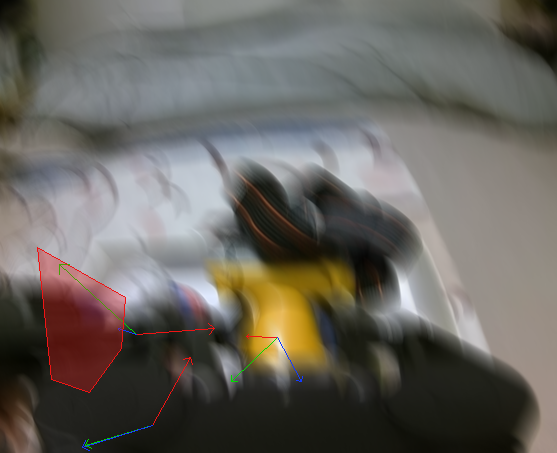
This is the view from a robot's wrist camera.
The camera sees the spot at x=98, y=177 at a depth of 36.9 cm.
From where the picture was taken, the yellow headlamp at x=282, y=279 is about 11.7 cm away.
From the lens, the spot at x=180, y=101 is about 48.0 cm away.
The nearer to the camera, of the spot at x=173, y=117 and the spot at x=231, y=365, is the spot at x=231, y=365.
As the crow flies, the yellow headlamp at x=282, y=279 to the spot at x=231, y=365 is 10.5 cm.
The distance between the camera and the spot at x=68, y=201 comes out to 36.5 cm.
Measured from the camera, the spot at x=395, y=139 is 42.6 cm away.
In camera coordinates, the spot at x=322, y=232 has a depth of 11.2 cm.
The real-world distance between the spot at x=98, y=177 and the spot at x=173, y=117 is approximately 22.0 cm.
